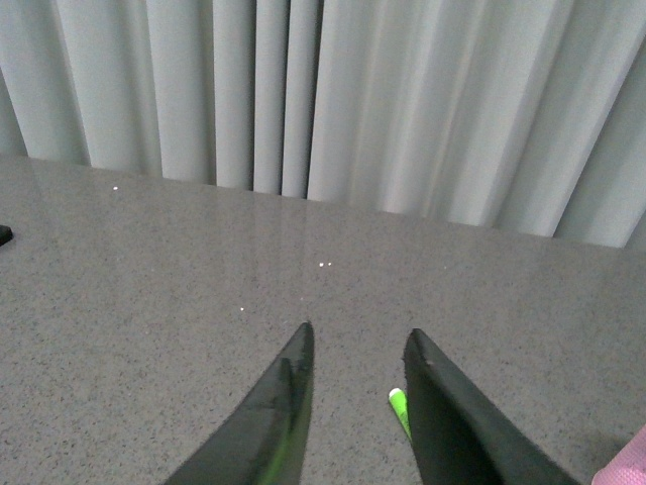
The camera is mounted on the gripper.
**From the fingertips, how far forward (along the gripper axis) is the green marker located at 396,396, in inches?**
Roughly 6.6 in.

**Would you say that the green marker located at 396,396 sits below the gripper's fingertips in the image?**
Yes.

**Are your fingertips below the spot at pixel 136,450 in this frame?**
No.

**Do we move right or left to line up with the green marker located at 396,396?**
Right.

